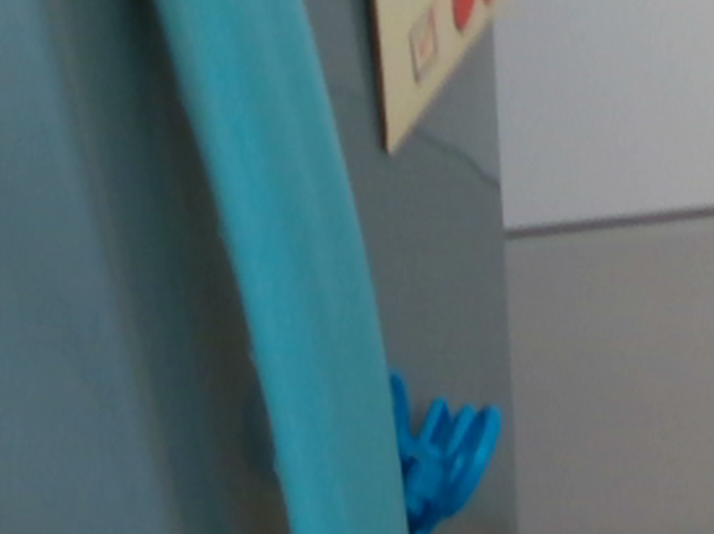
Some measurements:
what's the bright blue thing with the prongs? a blue plastic claw-like clip
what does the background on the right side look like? plain pale grey panels with a dark seam
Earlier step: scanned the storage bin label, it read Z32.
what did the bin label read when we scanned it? Z32
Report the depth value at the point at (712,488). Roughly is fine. 634 mm.
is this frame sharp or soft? It's soft and a bit blurry all over.
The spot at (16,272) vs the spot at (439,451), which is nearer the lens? The spot at (16,272).
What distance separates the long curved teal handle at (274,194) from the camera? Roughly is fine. 187 mm.
